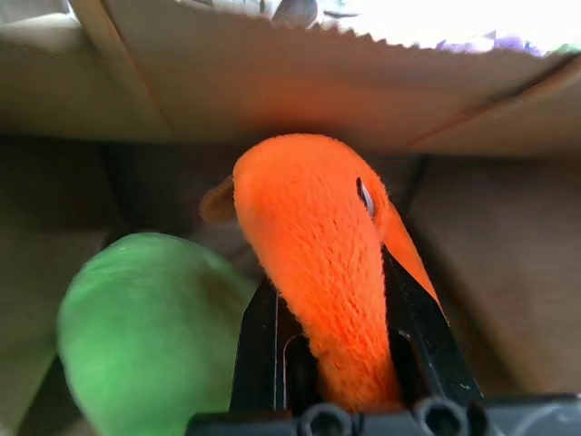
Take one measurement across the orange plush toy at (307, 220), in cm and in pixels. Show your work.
Physical size ≈ 4.7 cm
Opposite edges: (256, 145), (388, 339)
Size in the image = √((388 - 256)² + (339 - 145)²) = 235 px
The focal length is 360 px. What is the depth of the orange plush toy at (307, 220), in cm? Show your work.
Distance = focal length · physical size / size in the image = 360 · 4.7 / 235 = 7.2 cm
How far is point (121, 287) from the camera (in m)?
0.121
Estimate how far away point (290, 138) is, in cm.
8.1
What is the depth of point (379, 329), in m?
0.062
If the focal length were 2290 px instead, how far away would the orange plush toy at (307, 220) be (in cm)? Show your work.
Distance = focal length · physical size / size in the image = 2290 · 4.7 / 235 = 45.8 cm
